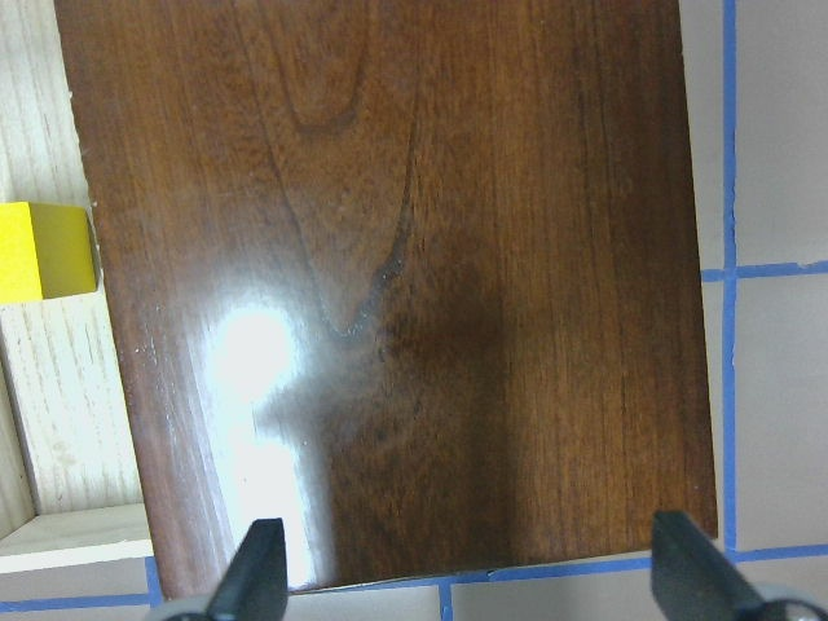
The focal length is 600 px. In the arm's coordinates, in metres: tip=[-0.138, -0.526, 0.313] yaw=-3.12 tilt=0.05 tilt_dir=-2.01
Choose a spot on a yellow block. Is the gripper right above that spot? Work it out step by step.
Yellow block: pixel (44, 238)
Going straight down, the gripper lands at: (441, 423)
Gap right in the picture ≈ -0.198 m
Gap up in the picture ≈ 0.089 m
Picture right, in the arm's axes = (cos(yaw), sin(yaw)) = (cos(-3.12), sin(-3.12)) = (-1.000, -0.022)
Picture up, in the arm's axes = (-sin(yaw), cos(yaw)) = (0.022, -1.000)
Move = gap right × picture right + gap up × picture up = -0.198 × (-1.000, -0.022) + 0.089 × (0.022, -1.000) = (0.200, -0.085) m
Goal = tip + move = (-0.138, -0.526) + (0.200, -0.085) = (0.062, -0.611) m
Distance to move = √(0.200² + (-0.085)²) = 0.217 m
Lined up (within 0.02 m)? 0.217 ≥ 0.02, so no
